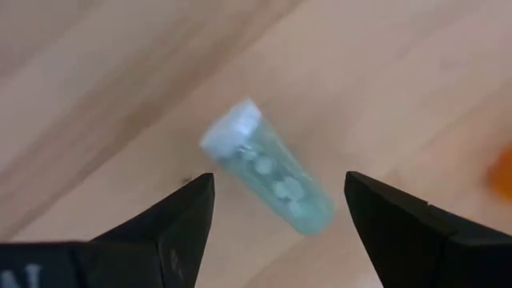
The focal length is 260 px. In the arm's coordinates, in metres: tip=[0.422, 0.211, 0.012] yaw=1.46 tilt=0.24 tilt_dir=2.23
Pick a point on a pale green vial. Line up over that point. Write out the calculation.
Pale green vial: at (268, 180)
Where the gripper would land: (273, 178)
Offset right in the image ~ -0.002 m
Offset up in the image ~ -0.001 m
Image right, in the arm's axes = (cos(yaw), sin(yaw)) = (cos(1.46), sin(1.46)) = (0.111, 0.994)
Image up, in the arm's axes = (-sin(yaw), cos(yaw)) = (-0.994, 0.111)
Move = offset right * image right + offset up * image up = -0.002 * (0.111, 0.994) + (-0.001) * (-0.994, 0.111) = (0.001, -0.002) m
Goal = tip + move = (0.422, 0.211) + (0.001, -0.002) = (0.423, 0.209) m
Distance to move = sqrt(0.001**2 + (-0.002)**2) = 0.002 m
Lined up before moving (within 0.02 m)? 0.002 < 0.02, so yes
